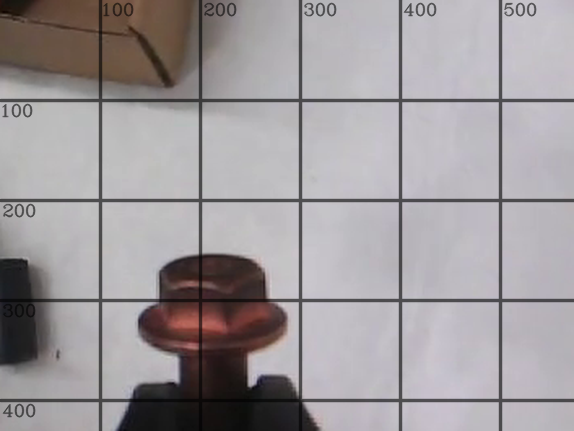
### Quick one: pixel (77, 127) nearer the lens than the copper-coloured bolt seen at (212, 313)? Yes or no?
No

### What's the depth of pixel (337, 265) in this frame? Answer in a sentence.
From where the picture was taken, pixel (337, 265) is about 25.9 centimetres away.

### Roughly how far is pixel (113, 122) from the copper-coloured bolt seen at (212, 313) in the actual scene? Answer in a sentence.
From pixel (113, 122) to the copper-coloured bolt seen at (212, 313) it is 18.2 centimetres.

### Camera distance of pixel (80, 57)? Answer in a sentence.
The range from the camera to pixel (80, 57) is 25.2 centimetres.

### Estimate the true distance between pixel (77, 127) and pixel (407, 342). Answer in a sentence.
The distance from pixel (77, 127) to pixel (407, 342) is 13.1 centimetres.

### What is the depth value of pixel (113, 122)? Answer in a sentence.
Pixel (113, 122) is at a depth of 27.0 centimetres.

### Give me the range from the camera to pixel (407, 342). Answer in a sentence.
Along the camera's viewing axis, pixel (407, 342) is 25.4 centimetres out.

